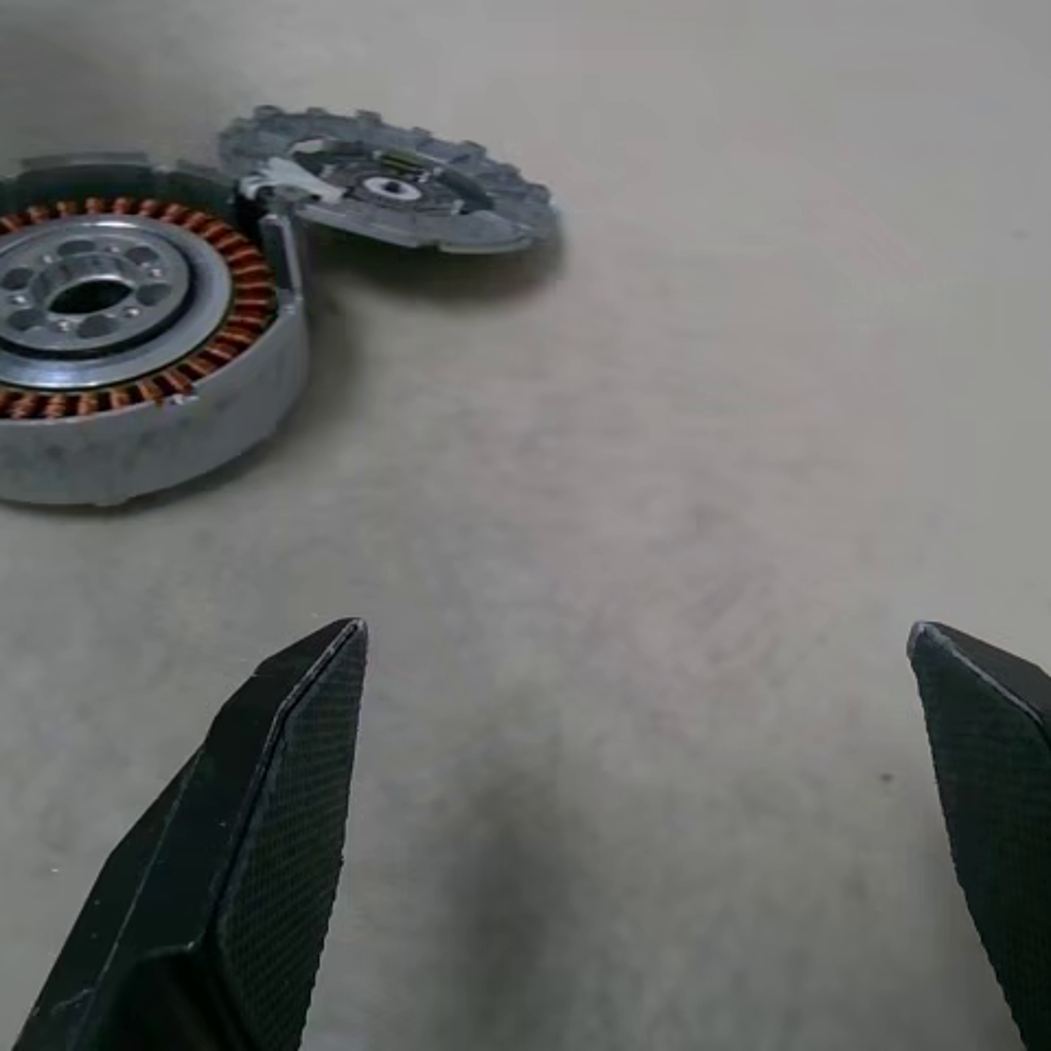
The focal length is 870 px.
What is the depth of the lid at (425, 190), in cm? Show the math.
Actual size ≈ 8.6 cm
Endpoints: (221, 134), (554, 226)
Apparent size = √((554 − 221)² + (226 − 134)²) = 345 px
Depth = focal length × actual size ÷ apparent size = 870 × 8.6 ÷ 345 = 21.7 cm
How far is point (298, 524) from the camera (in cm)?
16.5
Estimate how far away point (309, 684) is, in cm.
8.6
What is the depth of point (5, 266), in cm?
17.4
